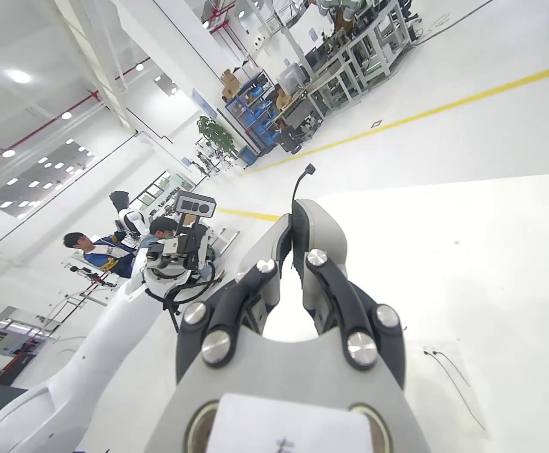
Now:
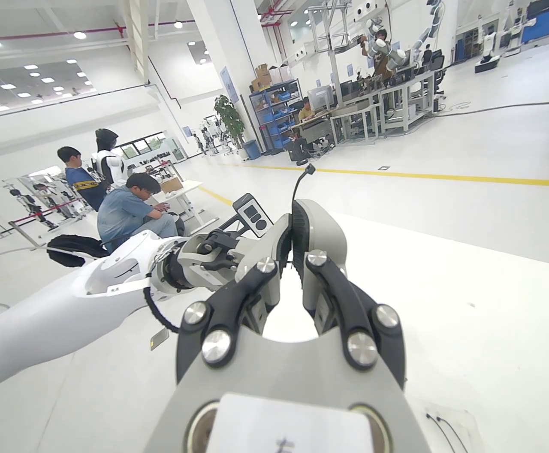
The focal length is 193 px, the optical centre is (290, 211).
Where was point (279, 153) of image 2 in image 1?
[272, 149]
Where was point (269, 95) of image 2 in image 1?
[243, 98]
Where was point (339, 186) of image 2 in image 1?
[338, 160]
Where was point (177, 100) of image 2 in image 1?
[167, 137]
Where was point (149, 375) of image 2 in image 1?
hidden
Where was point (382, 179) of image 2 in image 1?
[378, 136]
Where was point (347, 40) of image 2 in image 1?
[295, 9]
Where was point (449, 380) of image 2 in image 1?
[440, 317]
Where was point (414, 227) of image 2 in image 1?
[423, 173]
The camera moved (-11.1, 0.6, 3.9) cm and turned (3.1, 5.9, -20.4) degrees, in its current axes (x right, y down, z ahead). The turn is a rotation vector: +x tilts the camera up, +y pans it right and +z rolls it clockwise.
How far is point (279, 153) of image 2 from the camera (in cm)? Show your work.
Same point in image 1: (272, 149)
Lens distortion: small
With the camera's turn undone = (272, 149) rotated by (-3.1, -5.9, 20.4) degrees = (273, 154)
Disparity in x = 273 - 279 = -6 px, too small to triangulate
Estimated depth ≈ 519.8 cm
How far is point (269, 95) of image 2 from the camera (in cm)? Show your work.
Same point in image 1: (243, 98)
Lens distortion: small
With the camera's turn undone = (243, 98) rotated by (-3.1, -5.9, 20.4) degrees = (264, 97)
Disparity in x = 264 - 269 = -5 px, too small to triangulate
Estimated depth ≈ 469.4 cm
